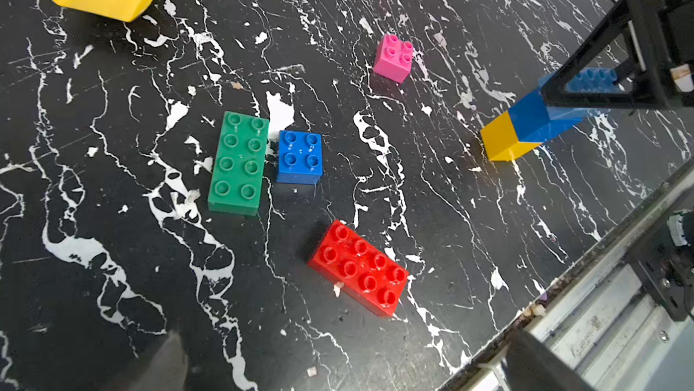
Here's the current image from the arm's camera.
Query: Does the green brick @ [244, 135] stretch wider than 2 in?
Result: nope
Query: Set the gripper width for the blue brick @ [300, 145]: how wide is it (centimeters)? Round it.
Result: Around 3 cm across.
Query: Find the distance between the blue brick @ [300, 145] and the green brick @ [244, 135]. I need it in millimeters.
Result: Straight line: 40 mm.
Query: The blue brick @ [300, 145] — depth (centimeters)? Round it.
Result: Roughly 24 cm from the viewpoint.
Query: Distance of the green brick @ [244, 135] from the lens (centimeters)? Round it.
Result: 23 cm, roughly.
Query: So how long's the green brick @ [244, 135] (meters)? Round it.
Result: About 0.06 m, I think.
